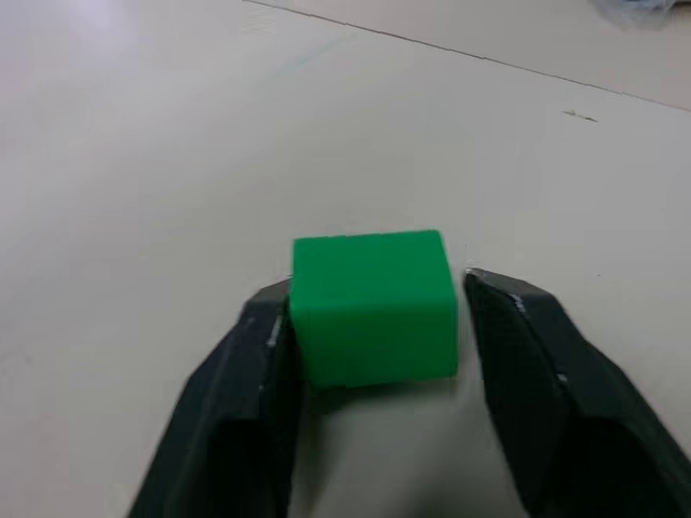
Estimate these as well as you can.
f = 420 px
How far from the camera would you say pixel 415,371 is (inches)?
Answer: 3 in
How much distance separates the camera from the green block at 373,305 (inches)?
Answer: 3 in
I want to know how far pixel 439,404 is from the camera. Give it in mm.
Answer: 88 mm
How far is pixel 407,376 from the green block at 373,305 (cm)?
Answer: 2 cm
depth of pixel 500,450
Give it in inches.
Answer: 3 in
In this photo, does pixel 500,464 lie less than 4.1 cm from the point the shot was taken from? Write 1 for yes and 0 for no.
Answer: 0
